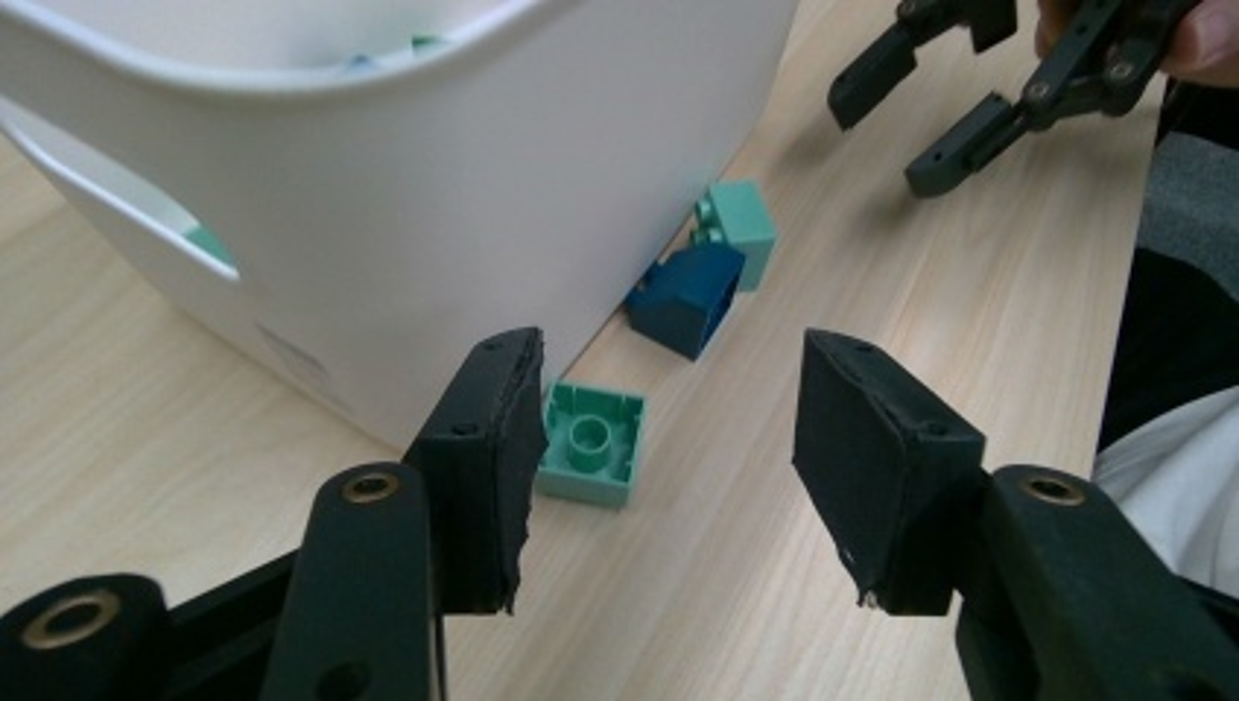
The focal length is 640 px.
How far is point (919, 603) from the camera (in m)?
0.07
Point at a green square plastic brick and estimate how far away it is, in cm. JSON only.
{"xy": [585, 468], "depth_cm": 20.0}
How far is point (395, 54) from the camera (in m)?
0.30
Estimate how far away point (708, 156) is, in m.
0.24
